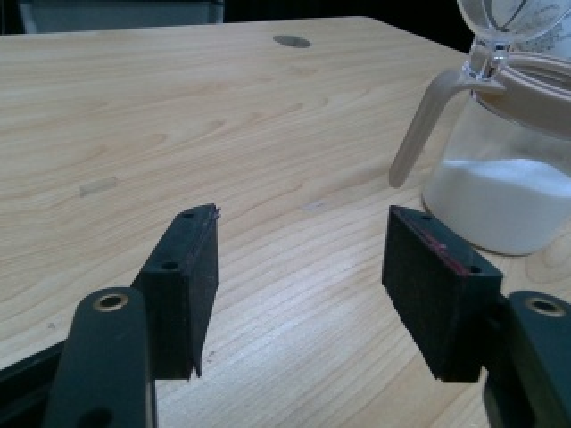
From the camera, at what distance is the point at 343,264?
20.4 cm

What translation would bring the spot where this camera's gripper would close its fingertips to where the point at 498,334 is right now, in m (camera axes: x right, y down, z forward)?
(0.034, 0.013, -0.045)

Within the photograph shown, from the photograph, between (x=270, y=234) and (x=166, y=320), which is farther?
(x=270, y=234)

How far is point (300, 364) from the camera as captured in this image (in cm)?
15.6

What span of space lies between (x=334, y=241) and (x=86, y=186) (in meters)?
0.144

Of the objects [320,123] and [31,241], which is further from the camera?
[320,123]

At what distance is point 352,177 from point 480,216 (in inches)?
3.30

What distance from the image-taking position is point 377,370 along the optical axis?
160 mm

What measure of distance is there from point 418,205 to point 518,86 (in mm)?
93

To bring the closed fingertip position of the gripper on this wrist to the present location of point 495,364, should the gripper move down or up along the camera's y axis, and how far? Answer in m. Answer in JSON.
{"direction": "down", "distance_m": 0.019}

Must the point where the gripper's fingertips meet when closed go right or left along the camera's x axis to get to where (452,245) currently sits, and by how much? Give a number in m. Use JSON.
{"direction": "right", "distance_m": 0.031}

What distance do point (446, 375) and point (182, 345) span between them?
52 mm

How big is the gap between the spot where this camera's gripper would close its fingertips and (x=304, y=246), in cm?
9.6

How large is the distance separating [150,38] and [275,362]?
0.396 metres

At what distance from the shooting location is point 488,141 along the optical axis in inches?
8.17

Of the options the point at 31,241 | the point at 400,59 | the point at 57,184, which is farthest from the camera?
the point at 400,59

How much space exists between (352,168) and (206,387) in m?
0.185

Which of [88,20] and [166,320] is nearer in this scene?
[166,320]

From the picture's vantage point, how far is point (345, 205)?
0.799ft

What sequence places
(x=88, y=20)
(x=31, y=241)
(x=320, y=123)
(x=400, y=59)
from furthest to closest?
(x=88, y=20), (x=400, y=59), (x=320, y=123), (x=31, y=241)

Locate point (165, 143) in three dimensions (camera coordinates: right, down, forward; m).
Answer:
(-0.083, -0.049, 0.263)

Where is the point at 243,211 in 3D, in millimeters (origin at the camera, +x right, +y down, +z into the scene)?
(-24, -2, 222)

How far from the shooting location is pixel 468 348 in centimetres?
7.5

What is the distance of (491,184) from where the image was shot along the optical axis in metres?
0.213

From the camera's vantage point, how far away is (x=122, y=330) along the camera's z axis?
59mm

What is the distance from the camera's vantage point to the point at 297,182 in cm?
25.4

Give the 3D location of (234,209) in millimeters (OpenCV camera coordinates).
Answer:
(-30, -3, 222)
